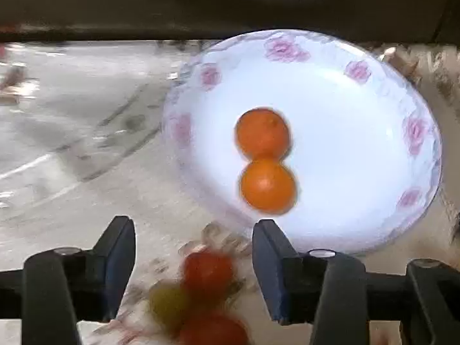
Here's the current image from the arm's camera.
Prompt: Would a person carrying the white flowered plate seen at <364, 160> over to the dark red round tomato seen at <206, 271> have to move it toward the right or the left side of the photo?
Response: left

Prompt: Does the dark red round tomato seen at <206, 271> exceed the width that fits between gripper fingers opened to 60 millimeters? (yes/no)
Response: no

